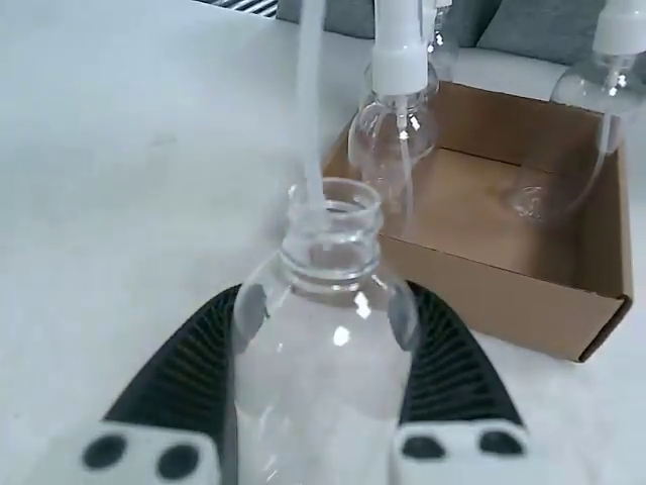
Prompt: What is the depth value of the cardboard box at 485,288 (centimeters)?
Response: 22.7 cm

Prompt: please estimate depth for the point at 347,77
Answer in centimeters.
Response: 50.8 cm

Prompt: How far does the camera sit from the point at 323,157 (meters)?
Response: 0.394 m

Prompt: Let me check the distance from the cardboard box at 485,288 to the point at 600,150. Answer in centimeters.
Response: 11.2 cm

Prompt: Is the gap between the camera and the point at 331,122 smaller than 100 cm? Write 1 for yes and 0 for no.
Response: 1

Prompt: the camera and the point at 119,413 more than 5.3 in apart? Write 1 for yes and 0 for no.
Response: 0

